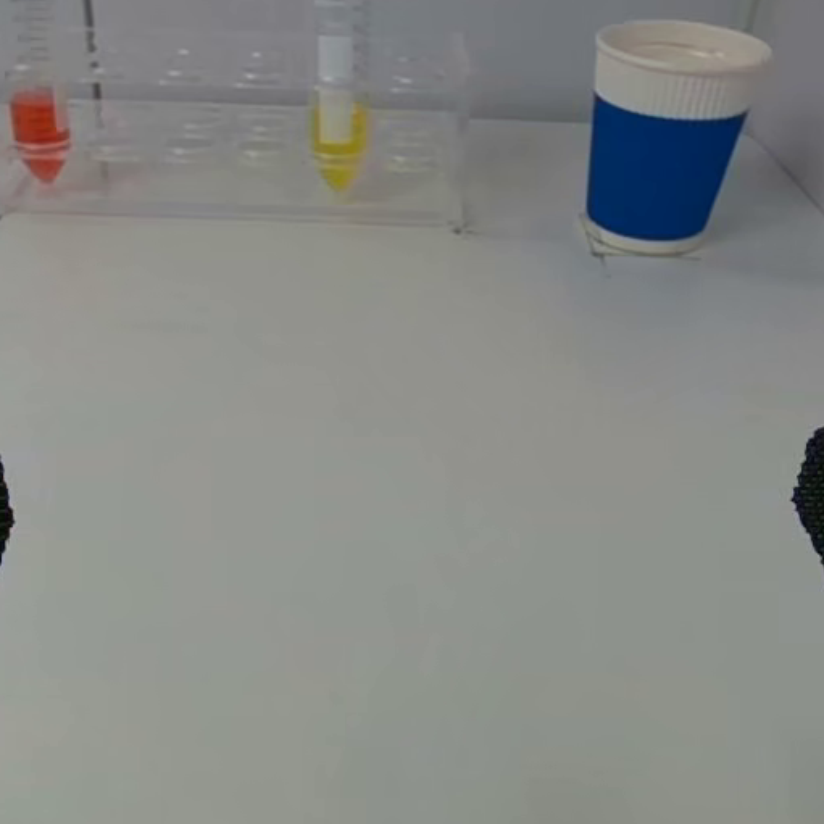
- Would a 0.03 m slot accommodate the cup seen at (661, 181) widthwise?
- No.
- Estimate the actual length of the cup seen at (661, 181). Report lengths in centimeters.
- close to 11.1 cm
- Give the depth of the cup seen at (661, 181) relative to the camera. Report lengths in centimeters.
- About 47.9 cm.
